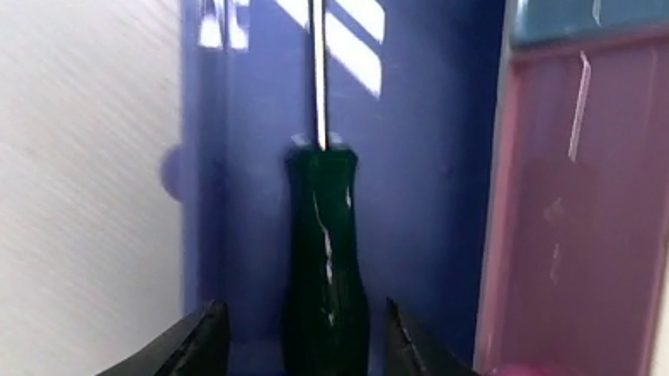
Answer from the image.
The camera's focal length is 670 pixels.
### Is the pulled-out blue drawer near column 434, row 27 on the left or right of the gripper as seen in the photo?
Right.

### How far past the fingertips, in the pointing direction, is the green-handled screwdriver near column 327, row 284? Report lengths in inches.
About 2.1 in.

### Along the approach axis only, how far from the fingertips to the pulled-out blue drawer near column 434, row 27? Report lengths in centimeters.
About 12.4 cm.

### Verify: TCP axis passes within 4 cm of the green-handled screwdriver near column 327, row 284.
No.

